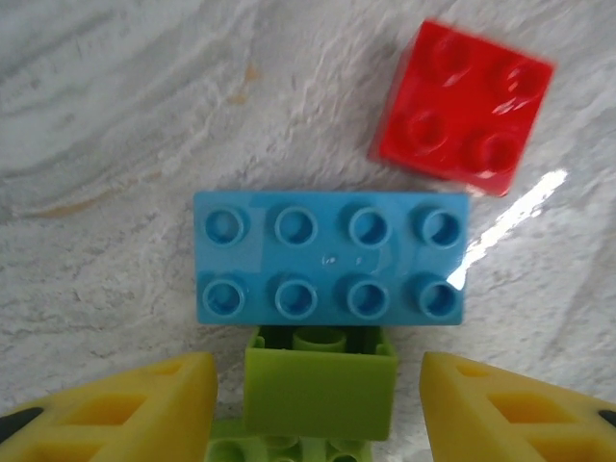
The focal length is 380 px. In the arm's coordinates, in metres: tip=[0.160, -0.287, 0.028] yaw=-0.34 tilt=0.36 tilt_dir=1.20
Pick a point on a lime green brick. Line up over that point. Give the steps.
Lime green brick: pixel (323, 384)
Spot straight below the gripper: (318, 373)
Error right in the image ≈ 0.001 m
Error up in the image ≈ 0.005 m (measured in the arm's xy plane; from this camera angle, the point appears below the landing spot)
Image right, in the arm's axes = (cos(yaw), sin(yaw)) = (cos(-0.34), sin(-0.34)) = (0.943, -0.333)
Image up, in the arm's axes = (-sin(yaw), cos(yaw)) = (0.333, 0.943)
Move = error right × image right + error up × image up = 0.001 × (0.943, -0.333) + 0.005 × (0.333, 0.943) = (0.003, 0.004) m
New position = tip + move = (0.160, -0.287) + (0.003, 0.004) = (0.163, -0.283) m
Length of the move = √(0.003² + 0.004²) = 0.005 m
Lined up before moving (within 0.02 m)? 0.005 < 0.02, so yes
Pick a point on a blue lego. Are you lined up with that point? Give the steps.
Blue lego: pixel (285, 259)
Spot straight below the gripper: (318, 373)
Error right in the image ≈ -0.007 m
Error up in the image ≈ 0.029 m
Image right, in the arm's axes = (cos(yaw), sin(yaw)) = (cos(-0.34), sin(-0.34)) = (0.943, -0.333)
Image up, in the arm's axes = (-sin(yaw), cos(yaw)) = (0.333, 0.943)
Move = error right × image right + error up × image up = -0.007 × (0.943, -0.333) + 0.029 × (0.333, 0.943) = (0.003, 0.030) m
New position = tip + move = (0.160, -0.287) + (0.003, 0.030) = (0.163, -0.257) m
Length of the move = √(0.003² + 0.030²) = 0.030 m
Lined up (within 0.02 m)? 0.030 ≥ 0.02, so no
